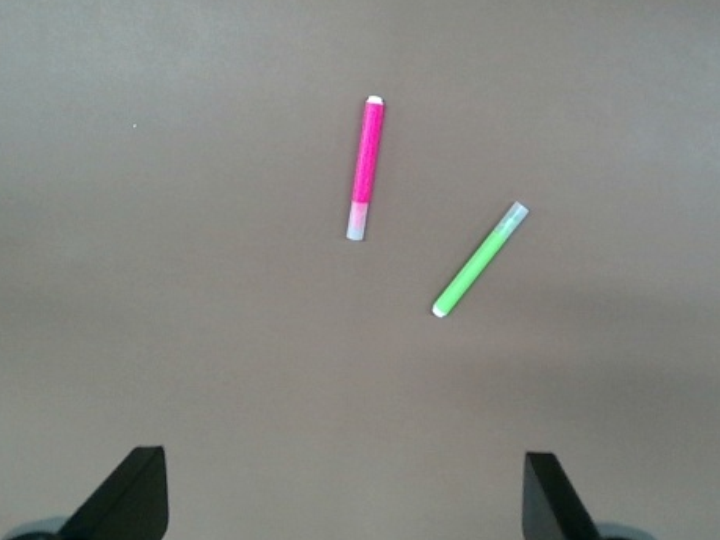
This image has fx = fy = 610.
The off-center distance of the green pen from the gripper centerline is 4.6 in to the right.
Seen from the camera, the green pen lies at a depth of 22.5 in.
